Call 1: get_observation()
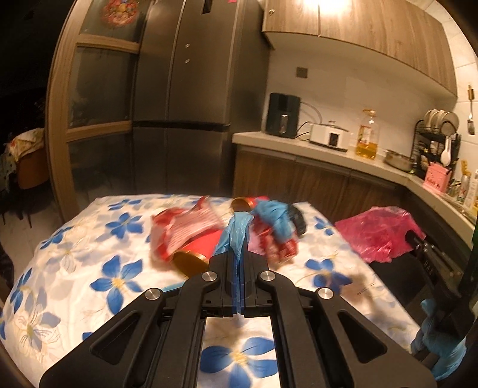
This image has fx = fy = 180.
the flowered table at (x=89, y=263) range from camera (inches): 8.7
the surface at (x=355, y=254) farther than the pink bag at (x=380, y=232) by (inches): 6.7
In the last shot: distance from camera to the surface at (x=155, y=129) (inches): 38.7
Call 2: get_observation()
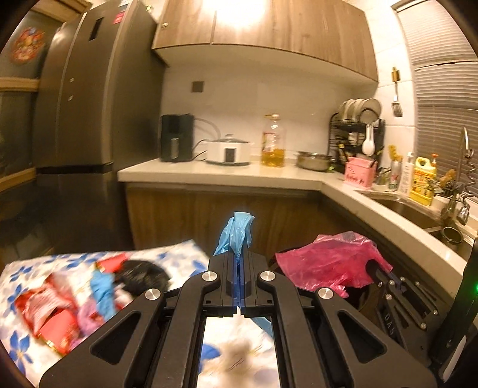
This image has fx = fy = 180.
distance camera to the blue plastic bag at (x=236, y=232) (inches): 4.6
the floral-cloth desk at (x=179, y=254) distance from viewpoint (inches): 19.7
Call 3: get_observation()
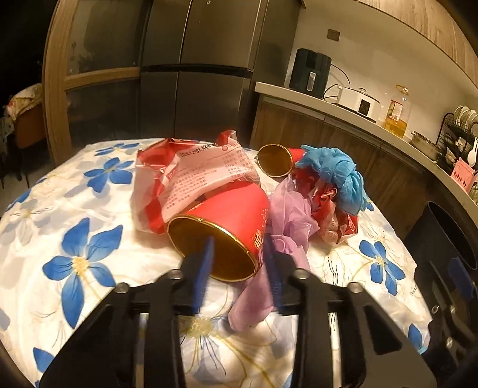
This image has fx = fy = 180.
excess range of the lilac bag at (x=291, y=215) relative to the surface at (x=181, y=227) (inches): 1.2
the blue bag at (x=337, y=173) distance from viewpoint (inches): 6.7
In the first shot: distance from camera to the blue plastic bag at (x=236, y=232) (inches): 4.5
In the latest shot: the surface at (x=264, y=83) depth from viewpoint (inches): 28.3
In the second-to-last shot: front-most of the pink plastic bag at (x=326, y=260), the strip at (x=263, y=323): pink plastic bag
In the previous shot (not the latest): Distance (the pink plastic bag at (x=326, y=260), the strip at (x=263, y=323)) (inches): 8.3
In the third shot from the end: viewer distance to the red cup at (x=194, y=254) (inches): 9.4
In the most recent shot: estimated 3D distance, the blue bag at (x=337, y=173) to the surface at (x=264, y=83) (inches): 28.6
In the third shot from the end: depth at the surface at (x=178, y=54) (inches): 29.9
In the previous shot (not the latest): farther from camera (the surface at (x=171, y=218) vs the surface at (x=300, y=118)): surface at (x=300, y=118)
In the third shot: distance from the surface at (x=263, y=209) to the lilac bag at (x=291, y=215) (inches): 1.4
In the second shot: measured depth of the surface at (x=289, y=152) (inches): 53.1
